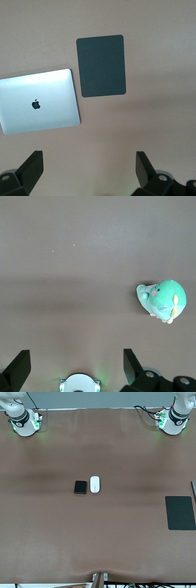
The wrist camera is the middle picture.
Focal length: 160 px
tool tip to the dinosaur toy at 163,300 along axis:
29.3 cm
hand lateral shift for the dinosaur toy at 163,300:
right: 23.3 cm
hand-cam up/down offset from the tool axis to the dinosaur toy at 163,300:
up: 0.8 cm
